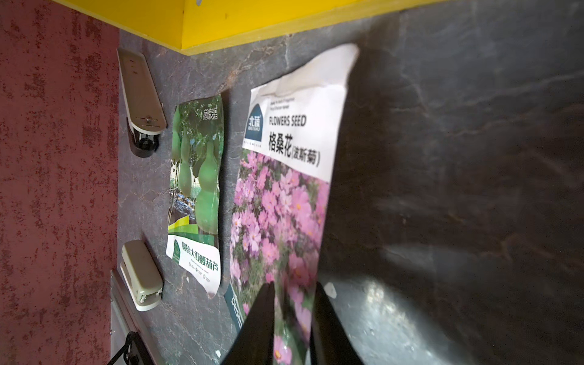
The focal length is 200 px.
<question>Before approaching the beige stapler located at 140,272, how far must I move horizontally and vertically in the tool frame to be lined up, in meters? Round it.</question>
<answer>Left 0.21 m; down 0.15 m.</answer>
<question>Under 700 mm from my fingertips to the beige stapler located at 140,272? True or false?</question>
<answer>true</answer>
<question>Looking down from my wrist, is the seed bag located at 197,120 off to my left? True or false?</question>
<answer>true</answer>
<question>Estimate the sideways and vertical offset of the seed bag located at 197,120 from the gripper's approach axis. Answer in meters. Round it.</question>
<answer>Left 0.09 m; up 0.04 m.</answer>
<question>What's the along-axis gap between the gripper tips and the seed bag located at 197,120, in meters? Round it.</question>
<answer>Roughly 0.14 m.</answer>
